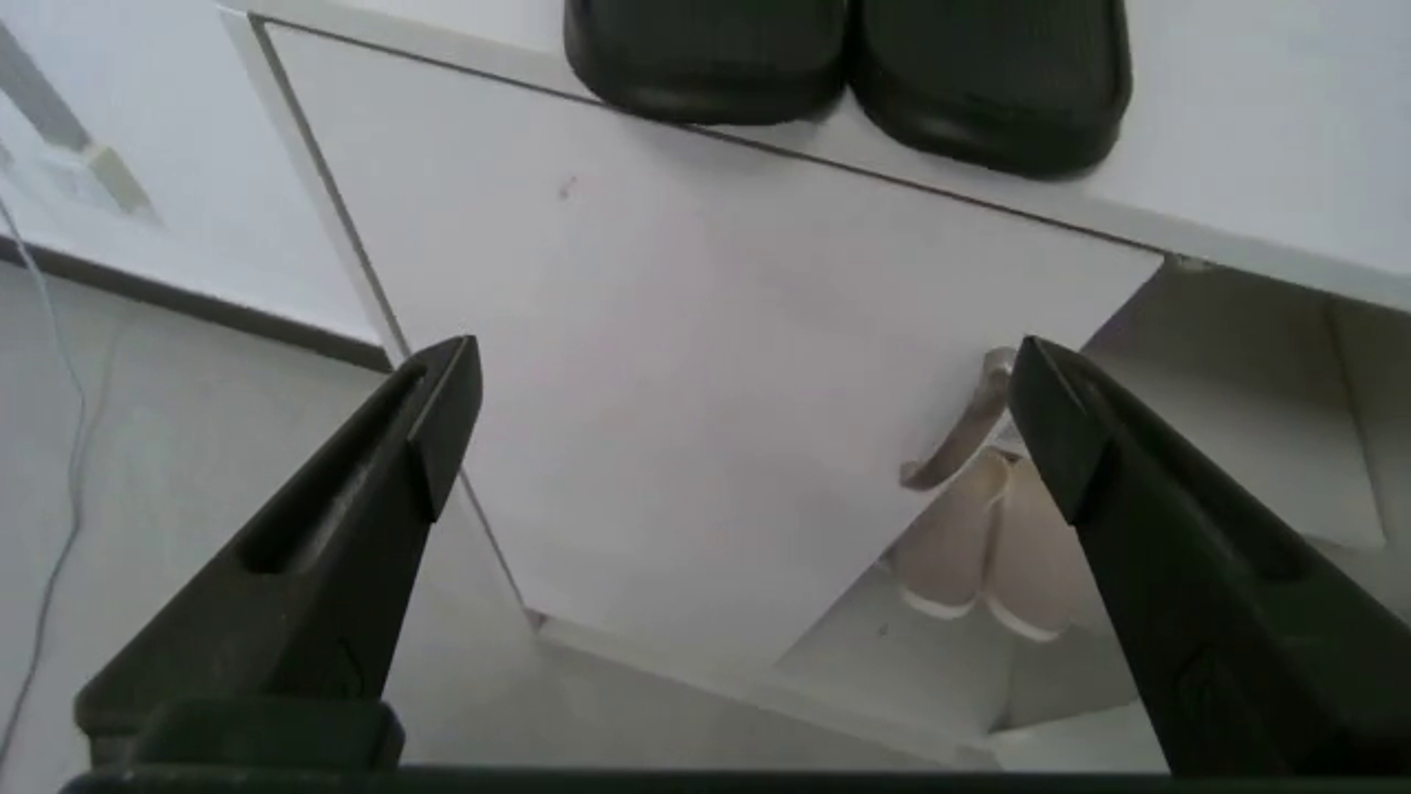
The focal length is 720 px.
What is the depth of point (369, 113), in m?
0.22
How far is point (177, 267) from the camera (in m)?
0.95
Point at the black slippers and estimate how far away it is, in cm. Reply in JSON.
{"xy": [838, 45], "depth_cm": 18.3}
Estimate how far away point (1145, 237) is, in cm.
19.2
